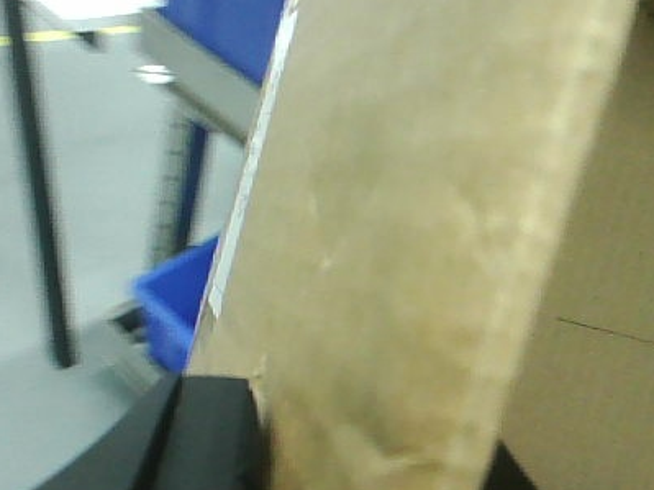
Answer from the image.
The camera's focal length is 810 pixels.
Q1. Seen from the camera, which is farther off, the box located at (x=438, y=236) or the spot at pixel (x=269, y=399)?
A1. The spot at pixel (x=269, y=399)

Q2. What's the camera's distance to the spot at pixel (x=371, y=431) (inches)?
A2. 2.9 in

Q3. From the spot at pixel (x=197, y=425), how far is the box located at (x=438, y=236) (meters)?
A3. 0.045 m

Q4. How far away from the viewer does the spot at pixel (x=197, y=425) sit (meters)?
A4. 0.101 m

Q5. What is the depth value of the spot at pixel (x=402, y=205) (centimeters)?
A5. 8.2 cm

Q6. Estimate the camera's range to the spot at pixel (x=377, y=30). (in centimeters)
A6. 10.8 cm

